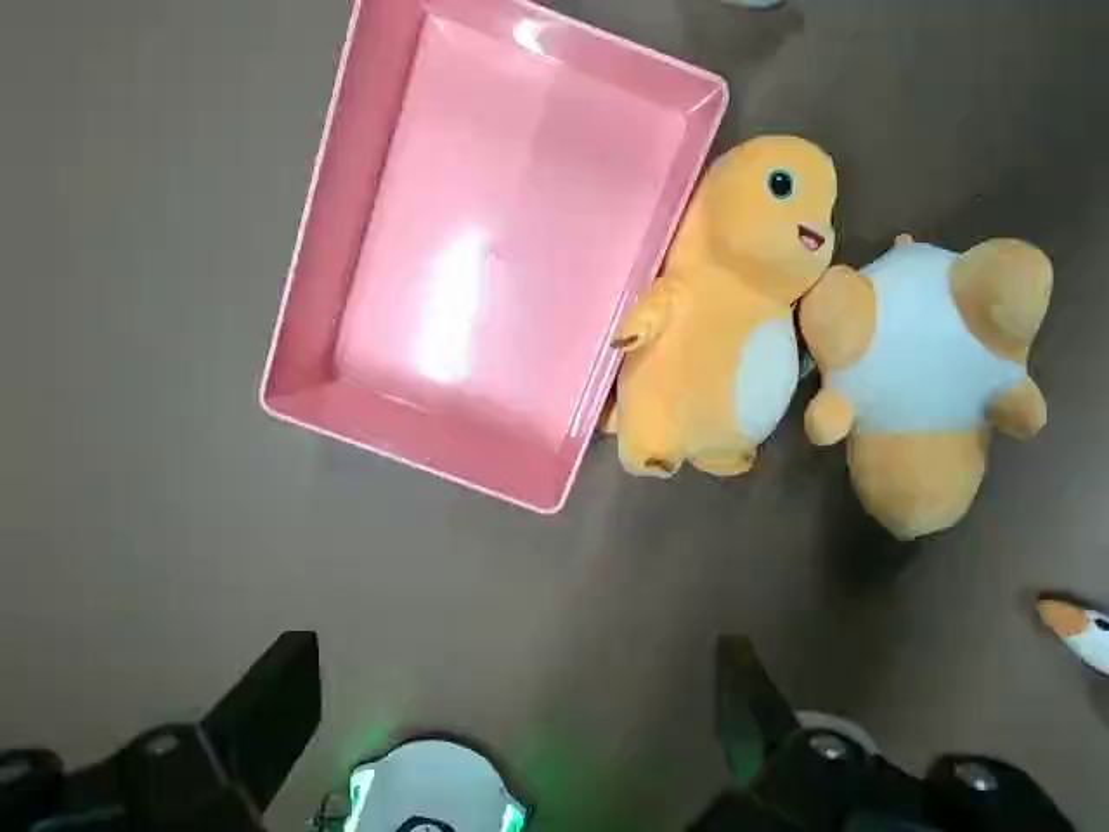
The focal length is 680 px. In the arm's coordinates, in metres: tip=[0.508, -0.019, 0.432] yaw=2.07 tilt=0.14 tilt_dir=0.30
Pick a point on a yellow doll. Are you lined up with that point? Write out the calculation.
Yellow doll: pixel (706, 385)
Going straight down, the gripper lands at: (570, 351)
Error right in the image ≈ 0.093 m
Error up in the image ≈ -0.003 m
Image right, in the arm's axes = (cos(yaw), sin(yaw)) = (cos(2.07), sin(2.07)) = (-0.479, 0.878)
Image up, in the arm's axes = (-sin(yaw), cos(yaw)) = (-0.878, -0.479)
Move = error right × image right + error up × image up = 0.093 × (-0.479, 0.878) + (-0.003) × (-0.878, -0.479) = (-0.042, 0.083) m
New position = tip + move = (0.508, -0.019) + (-0.042, 0.083) = (0.466, 0.064) m
Distance to move = √((-0.042)² + 0.083²) = 0.093 m
Lined up (within 0.02 m)? 0.093 ≥ 0.02, so no
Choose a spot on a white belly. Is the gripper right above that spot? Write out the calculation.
White belly: pixel (768, 359)
Going straight down, the gripper lands at: (570, 351)
Error right in the image ≈ 0.136 m
Error up in the image ≈ 0.013 m
Image right, in the arm's axes = (cos(yaw), sin(yaw)) = (cos(2.07), sin(2.07)) = (-0.479, 0.878)
Image up, in the arm's axes = (-sin(yaw), cos(yaw)) = (-0.878, -0.479)
Move = error right × image right + error up × image up = 0.136 × (-0.479, 0.878) + 0.013 × (-0.878, -0.479) = (-0.077, 0.113) m
New position = tip + move = (0.508, -0.019) + (-0.077, 0.113) = (0.431, 0.094) m
Distance to move = √((-0.077)² + 0.113²) = 0.137 m
Lined up (within 0.02 m)? 0.137 ≥ 0.02, so no
